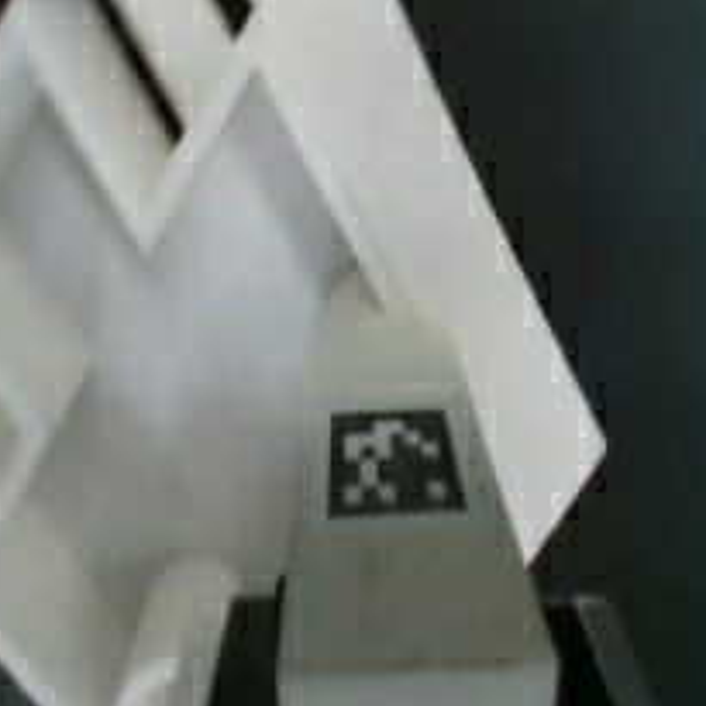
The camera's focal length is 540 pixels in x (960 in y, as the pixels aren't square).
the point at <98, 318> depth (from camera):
140 millimetres
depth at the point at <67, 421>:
145 millimetres
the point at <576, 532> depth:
160 millimetres
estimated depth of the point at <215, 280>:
139 millimetres
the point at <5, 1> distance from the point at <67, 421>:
59 millimetres
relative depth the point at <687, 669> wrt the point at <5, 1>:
46 millimetres
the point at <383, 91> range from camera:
106 millimetres
